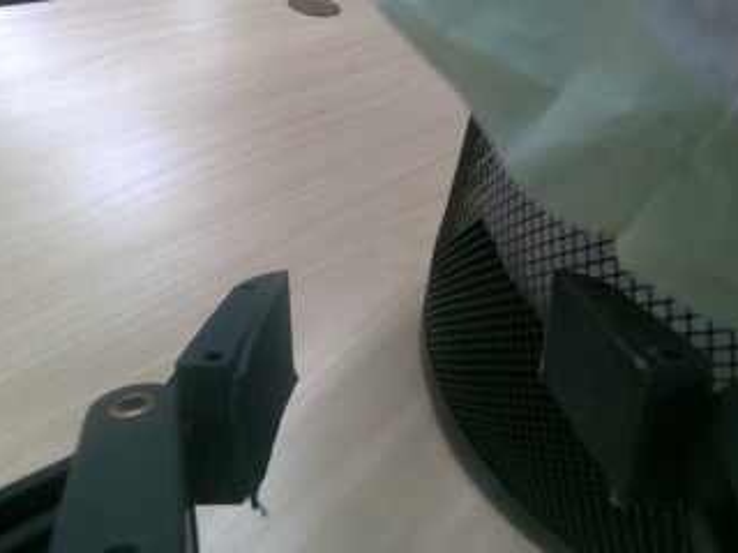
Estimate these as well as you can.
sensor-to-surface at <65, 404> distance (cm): 17
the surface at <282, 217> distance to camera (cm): 26
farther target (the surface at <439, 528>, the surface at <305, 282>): surface at <305, 282>
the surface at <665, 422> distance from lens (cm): 7
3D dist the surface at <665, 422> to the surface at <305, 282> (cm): 18
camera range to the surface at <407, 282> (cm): 24
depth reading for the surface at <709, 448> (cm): 7
